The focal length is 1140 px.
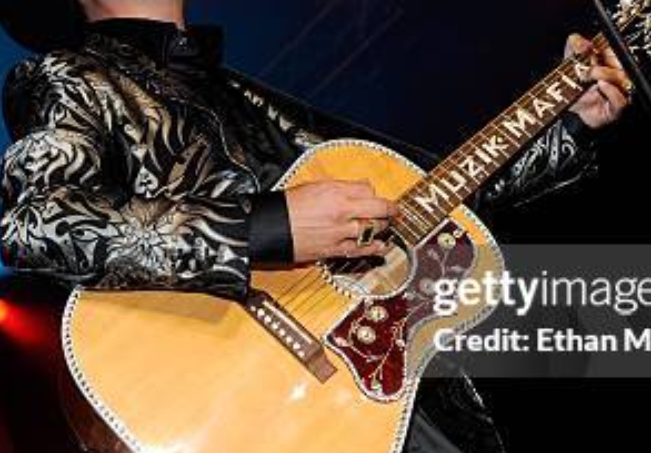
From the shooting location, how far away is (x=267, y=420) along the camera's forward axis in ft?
8.00

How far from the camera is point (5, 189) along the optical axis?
2.56 meters

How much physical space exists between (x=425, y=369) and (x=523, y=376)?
29.0 feet

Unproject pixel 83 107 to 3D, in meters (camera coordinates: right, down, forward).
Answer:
(-0.59, -0.29, 2.72)

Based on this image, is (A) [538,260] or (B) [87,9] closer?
(B) [87,9]

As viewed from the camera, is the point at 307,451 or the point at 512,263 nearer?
the point at 307,451

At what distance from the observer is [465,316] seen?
278 centimetres

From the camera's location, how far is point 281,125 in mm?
3346

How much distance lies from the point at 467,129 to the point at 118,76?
8.50 metres

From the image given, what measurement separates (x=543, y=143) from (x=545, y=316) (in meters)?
7.14

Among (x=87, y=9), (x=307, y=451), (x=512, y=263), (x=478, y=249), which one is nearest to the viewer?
(x=307, y=451)

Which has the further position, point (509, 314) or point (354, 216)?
point (509, 314)

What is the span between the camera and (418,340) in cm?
270

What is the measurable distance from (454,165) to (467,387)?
0.58m

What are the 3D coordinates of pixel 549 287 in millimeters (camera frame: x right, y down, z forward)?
(1812, 489, 9318)

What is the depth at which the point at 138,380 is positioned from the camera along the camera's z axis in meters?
2.42

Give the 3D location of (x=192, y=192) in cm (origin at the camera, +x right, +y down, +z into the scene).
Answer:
(-33, -8, 277)

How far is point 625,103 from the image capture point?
3.37 metres

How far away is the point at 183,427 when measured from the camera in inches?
93.9

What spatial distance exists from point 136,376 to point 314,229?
503mm

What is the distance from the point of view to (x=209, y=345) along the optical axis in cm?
252

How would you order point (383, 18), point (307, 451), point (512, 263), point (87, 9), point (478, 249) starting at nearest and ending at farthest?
point (307, 451)
point (478, 249)
point (87, 9)
point (512, 263)
point (383, 18)

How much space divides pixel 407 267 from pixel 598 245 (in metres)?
7.90
